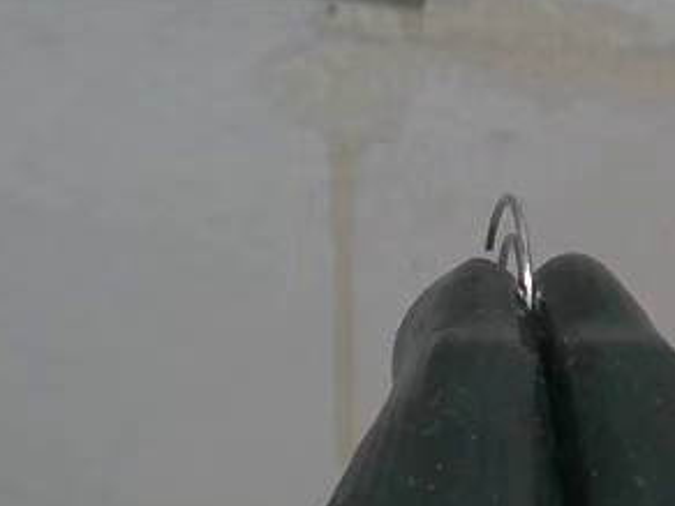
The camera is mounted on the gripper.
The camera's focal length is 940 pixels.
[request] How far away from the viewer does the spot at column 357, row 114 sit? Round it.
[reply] I'd estimate 35 centimeters.
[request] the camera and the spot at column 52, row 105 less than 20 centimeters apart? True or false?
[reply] False.
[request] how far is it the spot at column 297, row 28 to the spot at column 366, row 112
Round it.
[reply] I'd say 4 centimeters.
